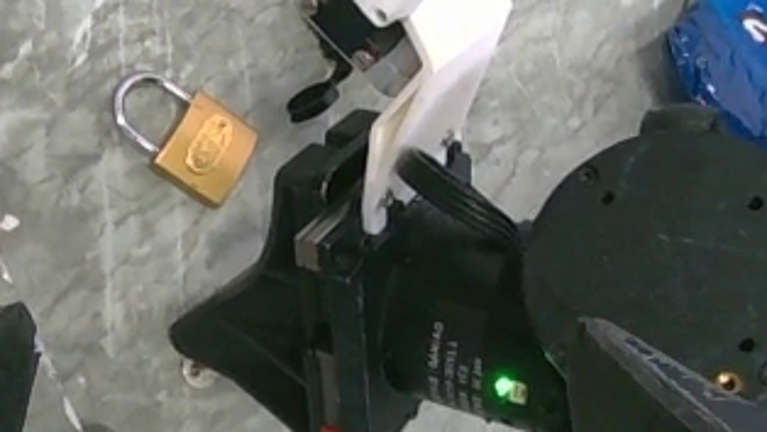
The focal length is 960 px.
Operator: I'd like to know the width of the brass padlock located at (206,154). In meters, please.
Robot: It measures about 0.035 m.
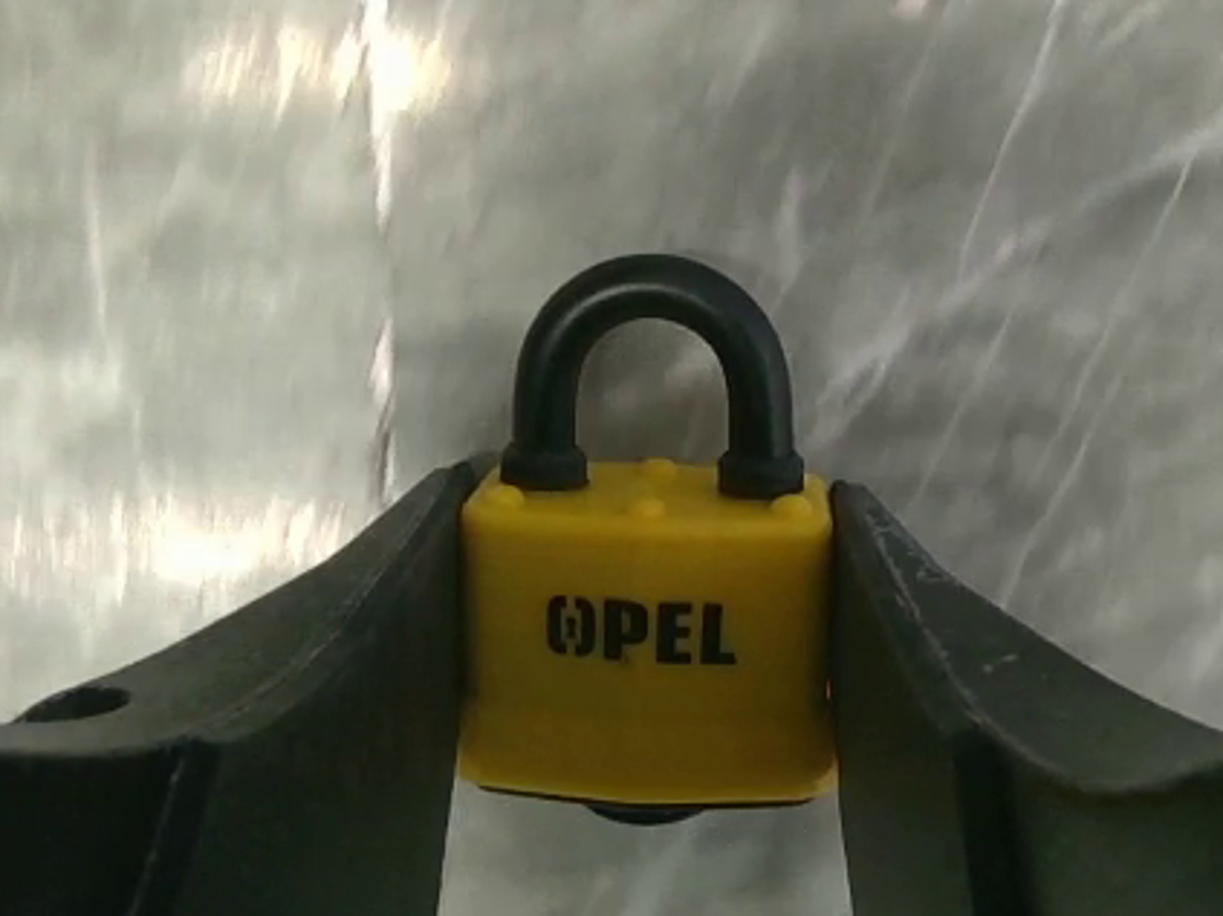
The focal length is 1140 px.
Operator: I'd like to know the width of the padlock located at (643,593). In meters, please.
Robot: It measures about 0.041 m.
